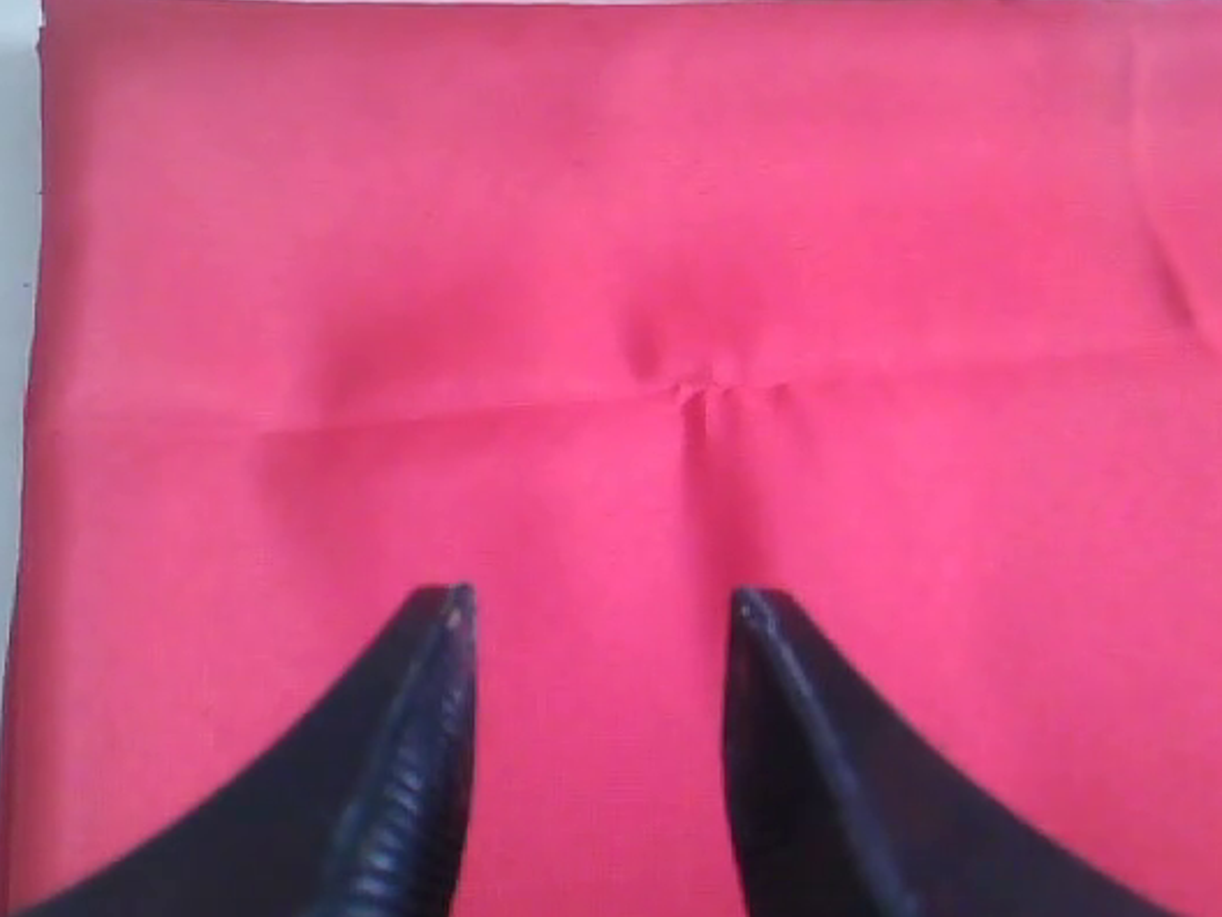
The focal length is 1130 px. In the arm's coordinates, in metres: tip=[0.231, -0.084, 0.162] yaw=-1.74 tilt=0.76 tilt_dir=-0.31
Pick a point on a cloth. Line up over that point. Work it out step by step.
Cloth: pixel (917, 313)
Where the gripper would land: (508, 769)
Offset right in the image ~ 0.126 m
Offset up in the image ~ 0.137 m
Image right, in the arm's axes = (cos(yaw), sin(yaw)) = (cos(-1.74), sin(-1.74)) = (-0.168, -0.986)
Image up, in the arm's axes = (-sin(yaw), cos(yaw)) = (0.986, -0.168)
Move = offset right * image right + offset up * image up = 0.126 * (-0.168, -0.986) + 0.137 * (0.986, -0.168) = (0.114, -0.147) m
New position = tip + move = (0.231, -0.084) + (0.114, -0.147) = (0.345, -0.231) m
Distance to move = sqrt(0.114**2 + (-0.147)**2) = 0.186 m
Lined up already (within 0.02 m)? 0.186 >= 0.02, so no
